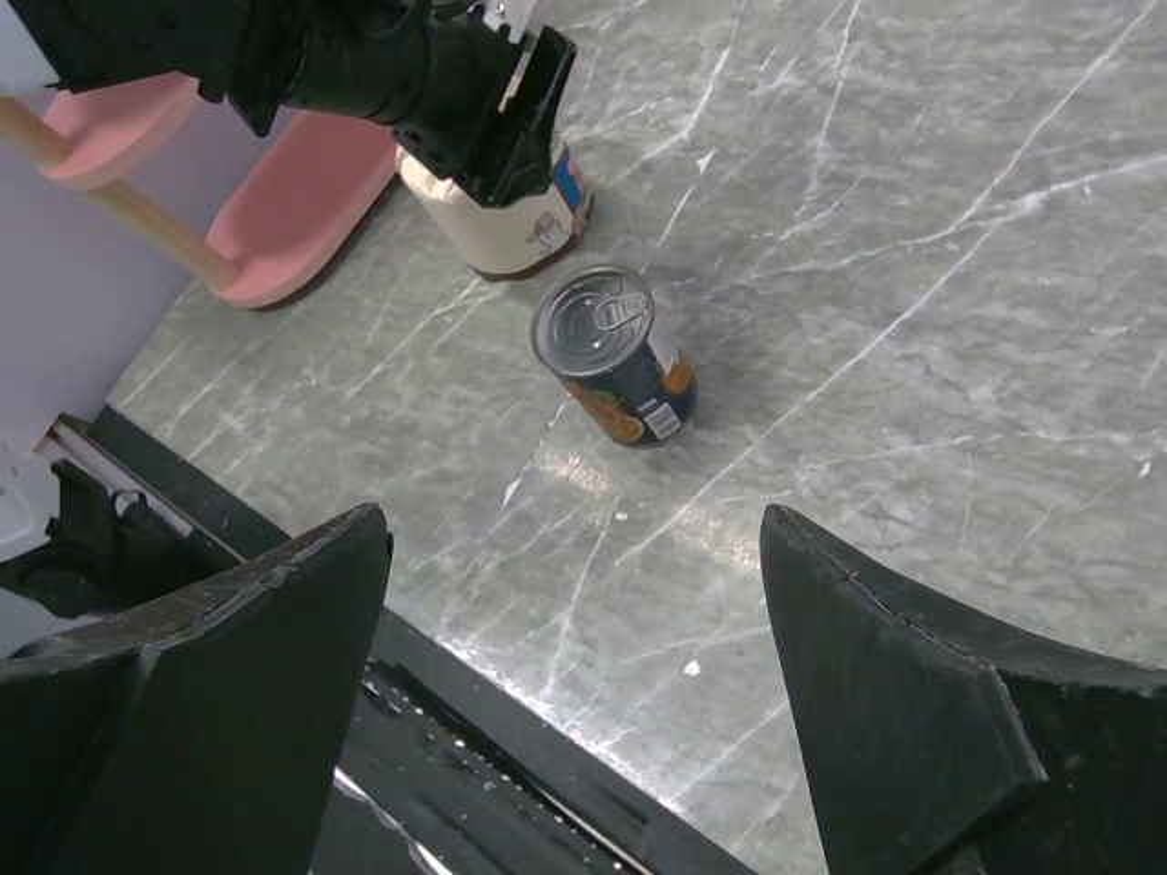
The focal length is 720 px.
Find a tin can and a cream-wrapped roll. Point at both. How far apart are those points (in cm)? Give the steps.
Tin can: pixel (602, 338), depth ≈ 40.3 cm
Cream-wrapped roll: pixel (513, 241), depth ≈ 54.7 cm
Gap across the image ≈ 11.5 cm
Depth gap = 54.7 - 40.3 = 14.4 cm
Distance = sqrt(gap across the image^2 + depth gap^2) = sqrt(11.5^2 + 14.4^2) = 18.4 cm
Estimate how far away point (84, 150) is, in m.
0.545
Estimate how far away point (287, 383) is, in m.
0.646
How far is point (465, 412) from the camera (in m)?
0.555
